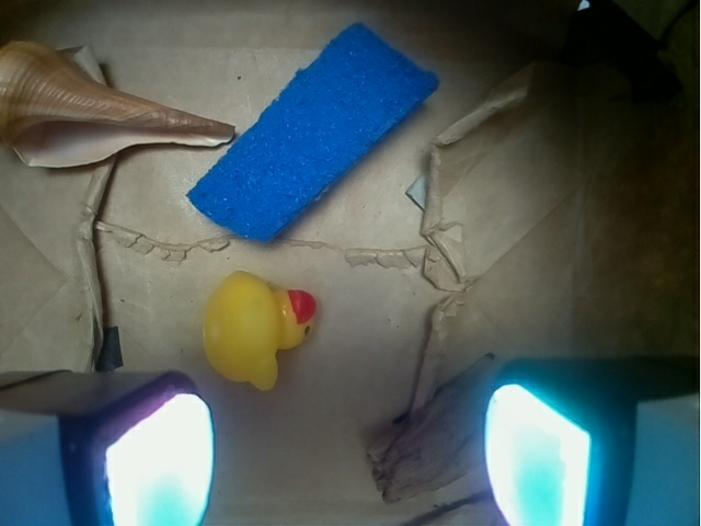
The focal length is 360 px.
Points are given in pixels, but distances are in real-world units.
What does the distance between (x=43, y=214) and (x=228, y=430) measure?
0.300 ft

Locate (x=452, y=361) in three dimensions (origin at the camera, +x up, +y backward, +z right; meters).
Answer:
(-0.031, -0.119, 0.040)

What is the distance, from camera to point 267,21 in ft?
0.356

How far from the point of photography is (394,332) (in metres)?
0.119

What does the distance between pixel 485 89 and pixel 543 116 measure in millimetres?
21

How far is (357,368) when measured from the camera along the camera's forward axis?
0.119 m

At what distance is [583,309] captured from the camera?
4.58 inches

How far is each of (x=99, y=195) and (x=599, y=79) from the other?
16.1 cm

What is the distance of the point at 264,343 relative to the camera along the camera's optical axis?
9.6 centimetres

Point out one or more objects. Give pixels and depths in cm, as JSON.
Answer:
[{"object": "yellow duck", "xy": [255, 329], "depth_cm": 9.6}, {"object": "blue sponge", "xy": [317, 130], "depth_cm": 9.5}]

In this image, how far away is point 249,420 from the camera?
0.117 meters

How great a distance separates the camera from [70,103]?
91 mm

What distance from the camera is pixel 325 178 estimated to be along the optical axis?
0.097 m

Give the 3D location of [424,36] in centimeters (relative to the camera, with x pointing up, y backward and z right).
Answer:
(7.4, -11.1, 2.9)
